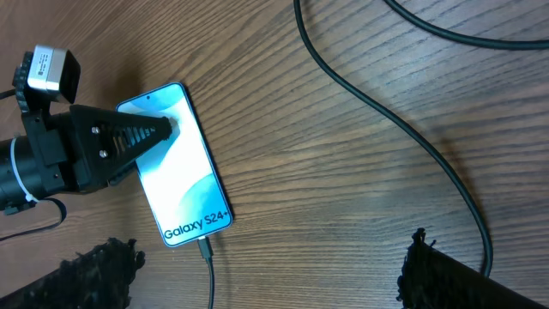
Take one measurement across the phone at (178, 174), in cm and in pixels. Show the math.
Physical span ≈ 16.0 cm
Endpoints: (148, 92), (201, 236)
Span in the image = √((201 - 148)² + (236 - 92)²) = 153 px
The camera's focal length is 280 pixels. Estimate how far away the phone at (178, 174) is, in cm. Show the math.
Depth = focal length · physical span / span in the image = 280 · 16.0 / 153 = 29.3 cm
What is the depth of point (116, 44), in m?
0.331
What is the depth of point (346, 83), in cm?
19.1
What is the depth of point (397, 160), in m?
0.206
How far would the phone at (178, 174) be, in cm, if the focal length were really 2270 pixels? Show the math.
Depth = focal length · physical span / span in the image = 2270 · 16.0 / 153 = 237.4 cm
